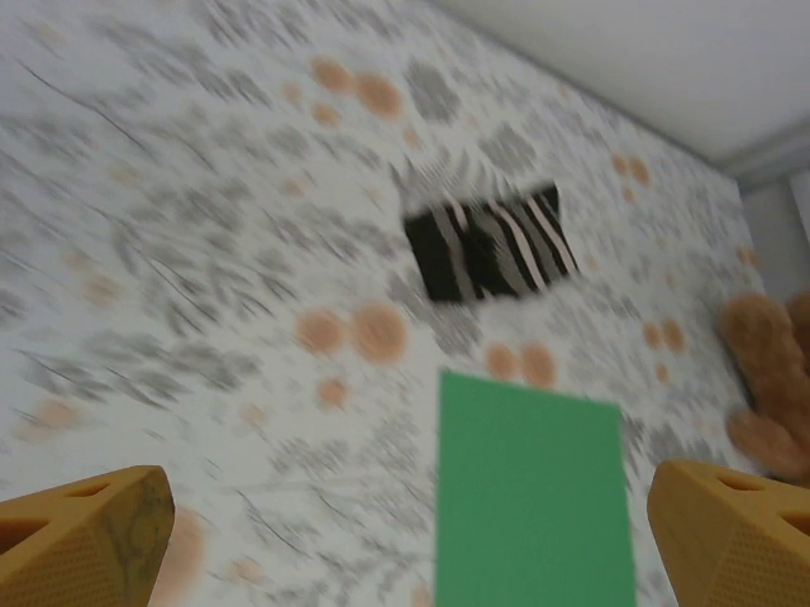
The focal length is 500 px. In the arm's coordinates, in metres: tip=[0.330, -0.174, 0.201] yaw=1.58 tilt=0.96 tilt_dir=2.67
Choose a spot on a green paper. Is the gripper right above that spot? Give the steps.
Green paper: pixel (533, 500)
Spot straight below the gripper: (200, 495)
Offset right in the image ≈ 0.230 m
Offset up in the image ≈ -0.005 m
Image right, in the arm's axes = (cos(yaw), sin(yaw)) = (cos(1.58), sin(1.58)) = (-0.009, 1.000)
Image up, in the arm's axes = (-sin(yaw), cos(yaw)) = (-1.000, -0.009)
Move = offset right * image right + offset up * image up = 0.230 * (-0.009, 1.000) + (-0.005) * (-1.000, -0.009) = (0.003, 0.230) m
Target = tip + move = (0.330, -0.174) + (0.003, 0.230) = (0.333, 0.056) m
Length of the move = sqrt(0.003^2 + 0.230^2) = 0.230 m
Lined up (within 0.02 m)? 0.230 >= 0.02, so no
